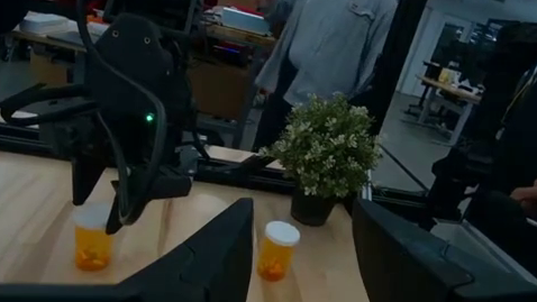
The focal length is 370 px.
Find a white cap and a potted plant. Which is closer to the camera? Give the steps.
White cap: pixel (281, 231), depth: about 47.2 cm
Potted plant: pixel (324, 151), depth: about 52.6 cm
Compare the depths: 47.2 < 52.6
Answer: white cap
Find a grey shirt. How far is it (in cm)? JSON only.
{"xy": [329, 48], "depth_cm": 146.4}
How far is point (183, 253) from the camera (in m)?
0.070
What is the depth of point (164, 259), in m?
0.067
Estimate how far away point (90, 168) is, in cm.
41.5
